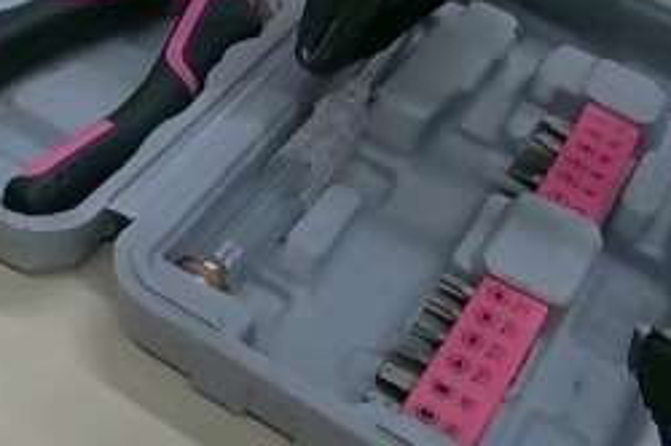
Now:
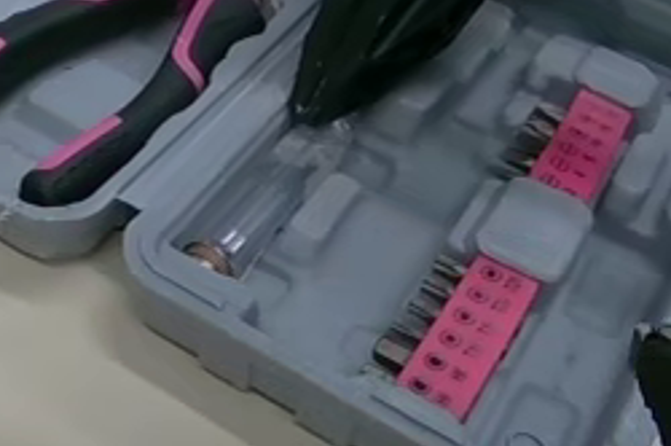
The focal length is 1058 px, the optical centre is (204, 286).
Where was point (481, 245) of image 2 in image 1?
[489, 265]
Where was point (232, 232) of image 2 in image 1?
[227, 244]
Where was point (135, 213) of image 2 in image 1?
[126, 223]
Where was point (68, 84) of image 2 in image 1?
[55, 87]
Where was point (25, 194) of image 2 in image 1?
[9, 202]
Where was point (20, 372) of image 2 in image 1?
[0, 391]
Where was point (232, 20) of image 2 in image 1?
[227, 22]
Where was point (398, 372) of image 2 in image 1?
[403, 398]
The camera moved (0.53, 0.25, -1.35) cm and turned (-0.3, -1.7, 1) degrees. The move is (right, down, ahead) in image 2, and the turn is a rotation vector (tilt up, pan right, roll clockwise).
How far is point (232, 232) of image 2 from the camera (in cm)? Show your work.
Match in image 1: (227, 244)
Lens distortion: small
Corrected for the turn = (227, 244) rotated by (0.3, 1.7, -1) degrees = (258, 238)
Parallax in x = 258 - 232 = 26 px
Pixels from centre = 258 - 204 = 54 px
Depth = (focal length × move right - pixels from centre × move ahead) / parallax = (1058 × 0.53 - 54 × (-1.35)) / 26 = (560.74 - (-72.9)) / 26 = 633.64 / 26 = 24.4 cm
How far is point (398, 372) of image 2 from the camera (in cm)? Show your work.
Match in image 1: (403, 398)
Lens distortion: small
Corrected for the turn = (403, 398) rotated by (0.3, 1.7, -1) degrees = (437, 389)
Parallax in x = 437 - 398 = 39 px
Pixels from centre = 437 - 204 = 233 px
Depth = (focal length × move right - pixels from centre × move ahead) / parallax = (1058 × 0.53 - 233 × (-1.35)) / 39 = (560.74 - (-314.55)) / 39 = 875.29 / 39 = 22.4 cm
